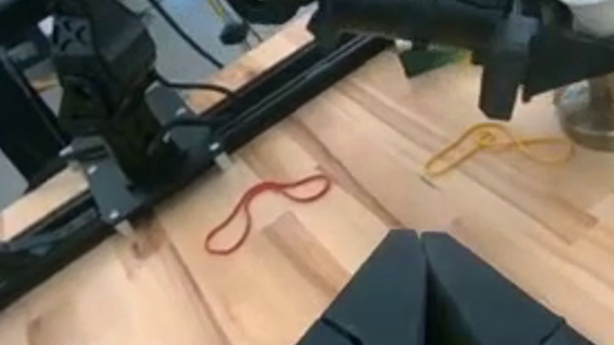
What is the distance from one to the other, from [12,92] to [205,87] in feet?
1.305

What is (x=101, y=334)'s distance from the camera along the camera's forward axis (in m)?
0.578

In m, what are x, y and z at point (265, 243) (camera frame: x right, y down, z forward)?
(-0.031, 0.055, 0.575)

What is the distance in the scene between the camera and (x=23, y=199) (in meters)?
0.812

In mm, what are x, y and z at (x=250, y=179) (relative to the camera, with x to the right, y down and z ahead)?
(-50, 5, 657)

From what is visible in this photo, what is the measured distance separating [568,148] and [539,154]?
0.021 metres

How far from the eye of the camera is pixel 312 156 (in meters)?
0.641

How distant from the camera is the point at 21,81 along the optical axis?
104.4 cm

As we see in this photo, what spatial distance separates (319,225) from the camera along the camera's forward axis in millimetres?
564

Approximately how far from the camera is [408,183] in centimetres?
55.6

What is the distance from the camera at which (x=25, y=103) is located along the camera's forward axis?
41.71 inches

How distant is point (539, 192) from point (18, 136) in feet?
2.709

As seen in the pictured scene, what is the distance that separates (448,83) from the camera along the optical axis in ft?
2.092

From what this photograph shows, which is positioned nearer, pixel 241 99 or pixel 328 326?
pixel 328 326

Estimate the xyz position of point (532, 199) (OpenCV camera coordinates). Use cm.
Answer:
(15.5, 1.8, 48.2)

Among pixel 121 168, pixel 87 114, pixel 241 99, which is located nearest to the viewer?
pixel 87 114

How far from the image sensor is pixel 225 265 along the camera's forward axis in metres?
0.575

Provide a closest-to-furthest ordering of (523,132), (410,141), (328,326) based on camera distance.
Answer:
(328,326) < (523,132) < (410,141)

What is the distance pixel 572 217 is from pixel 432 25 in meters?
0.155

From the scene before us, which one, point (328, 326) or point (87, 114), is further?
point (87, 114)

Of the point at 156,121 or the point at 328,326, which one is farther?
the point at 156,121

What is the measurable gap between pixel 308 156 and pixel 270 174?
37 millimetres

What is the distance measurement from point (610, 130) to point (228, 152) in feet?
1.200
